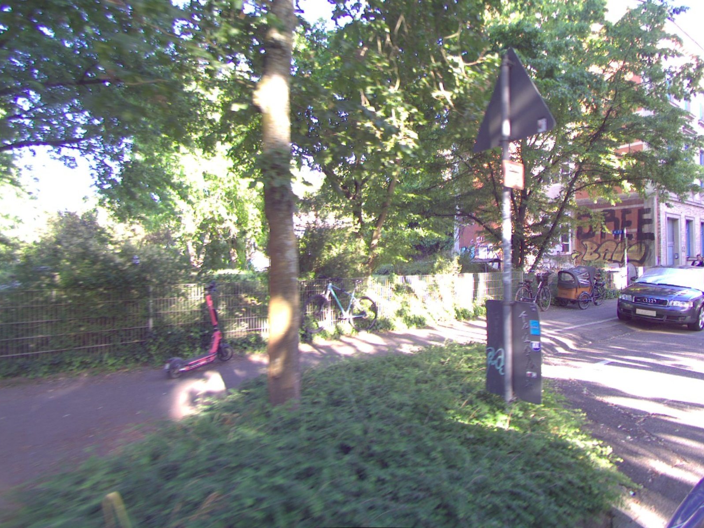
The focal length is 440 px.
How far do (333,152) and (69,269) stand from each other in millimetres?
4380

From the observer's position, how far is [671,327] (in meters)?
10.2

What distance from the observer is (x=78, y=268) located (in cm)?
636

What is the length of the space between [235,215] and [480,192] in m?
20.4

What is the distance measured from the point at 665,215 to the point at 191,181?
26.0 metres

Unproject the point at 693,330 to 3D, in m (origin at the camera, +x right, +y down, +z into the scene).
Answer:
(7.73, 1.44, 9.62)

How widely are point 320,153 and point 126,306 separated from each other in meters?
4.17

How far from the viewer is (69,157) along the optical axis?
1567 cm

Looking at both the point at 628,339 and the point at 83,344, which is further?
the point at 628,339

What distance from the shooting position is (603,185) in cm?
1692

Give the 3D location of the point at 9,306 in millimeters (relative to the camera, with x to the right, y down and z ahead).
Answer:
(-4603, 547, 6055)

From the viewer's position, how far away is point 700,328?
32.4 feet

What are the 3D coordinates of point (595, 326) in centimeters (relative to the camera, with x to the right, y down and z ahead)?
(553, 137, 973)

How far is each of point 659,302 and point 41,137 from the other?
692 inches

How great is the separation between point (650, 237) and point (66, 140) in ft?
73.8

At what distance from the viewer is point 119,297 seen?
21.8ft

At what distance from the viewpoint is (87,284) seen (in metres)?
6.30

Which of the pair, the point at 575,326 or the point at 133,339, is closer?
the point at 133,339

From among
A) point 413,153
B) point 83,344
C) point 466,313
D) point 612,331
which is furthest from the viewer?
point 466,313

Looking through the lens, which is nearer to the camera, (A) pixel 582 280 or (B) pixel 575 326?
(B) pixel 575 326

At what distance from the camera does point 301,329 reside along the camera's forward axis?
8.20m

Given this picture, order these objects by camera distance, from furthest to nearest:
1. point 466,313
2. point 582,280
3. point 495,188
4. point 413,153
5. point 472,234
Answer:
1. point 472,234
2. point 495,188
3. point 582,280
4. point 466,313
5. point 413,153

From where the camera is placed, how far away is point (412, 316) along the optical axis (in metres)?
9.82
